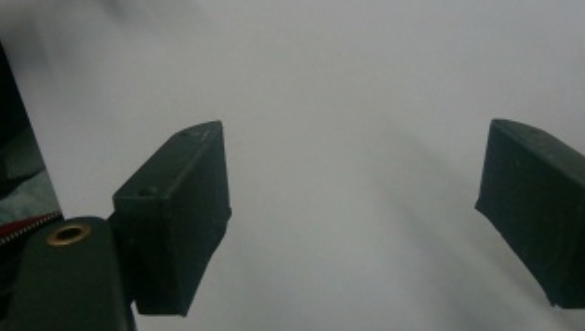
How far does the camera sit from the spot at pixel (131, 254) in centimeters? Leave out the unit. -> 7.7
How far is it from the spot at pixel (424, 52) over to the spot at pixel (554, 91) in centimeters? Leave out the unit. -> 6.2
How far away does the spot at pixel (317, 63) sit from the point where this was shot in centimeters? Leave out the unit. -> 21.9
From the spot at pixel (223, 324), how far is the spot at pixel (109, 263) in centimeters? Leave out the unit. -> 11.9
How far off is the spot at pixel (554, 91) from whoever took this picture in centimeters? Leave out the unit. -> 15.8
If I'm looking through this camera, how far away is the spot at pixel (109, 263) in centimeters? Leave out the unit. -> 6.6
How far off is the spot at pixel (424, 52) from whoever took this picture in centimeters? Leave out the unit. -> 19.3
